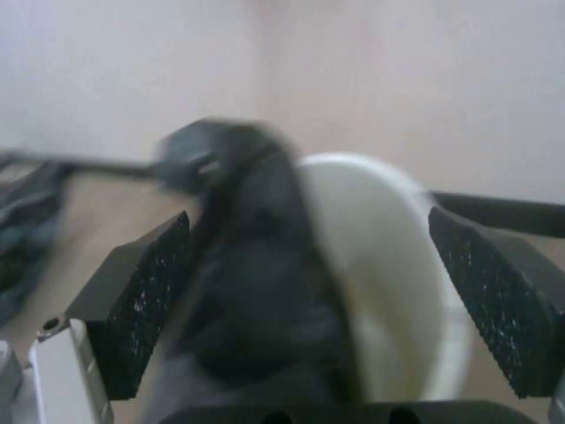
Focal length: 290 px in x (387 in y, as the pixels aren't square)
depth of point <266, 117>
Use meters. Tell me briefly.
Answer:
0.597 m or so.
